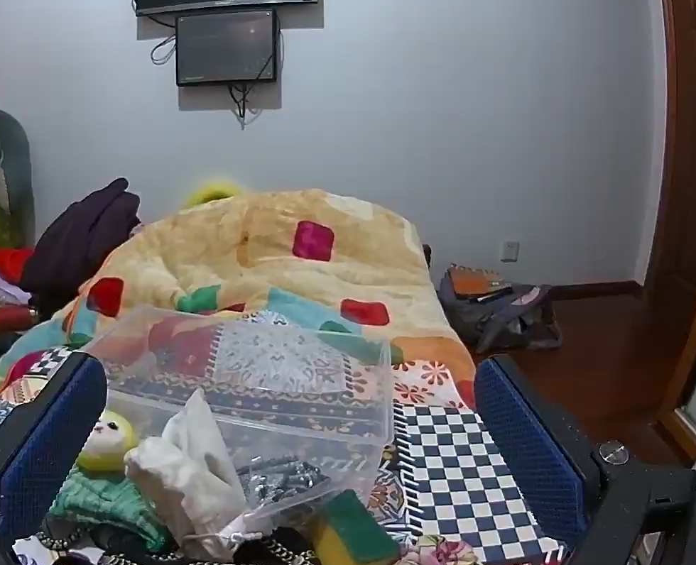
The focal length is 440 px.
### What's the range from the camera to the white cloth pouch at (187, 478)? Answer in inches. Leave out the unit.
8.0

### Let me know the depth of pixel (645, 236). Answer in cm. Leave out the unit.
190.8

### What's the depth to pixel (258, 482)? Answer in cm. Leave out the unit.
24.1

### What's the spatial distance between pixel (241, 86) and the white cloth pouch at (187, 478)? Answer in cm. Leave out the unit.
161.7

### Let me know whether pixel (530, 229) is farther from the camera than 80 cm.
yes

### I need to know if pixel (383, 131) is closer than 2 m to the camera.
yes

